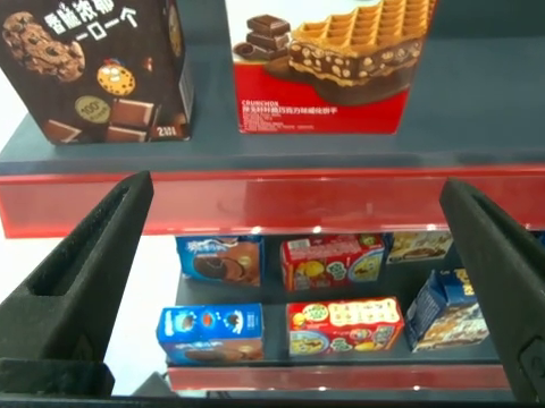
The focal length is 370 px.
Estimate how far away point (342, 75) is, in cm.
19.5
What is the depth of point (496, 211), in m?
0.104
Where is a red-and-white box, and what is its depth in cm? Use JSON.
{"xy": [326, 54], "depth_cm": 18.6}
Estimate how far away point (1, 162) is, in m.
0.220
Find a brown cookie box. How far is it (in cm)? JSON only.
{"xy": [89, 54], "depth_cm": 18.2}
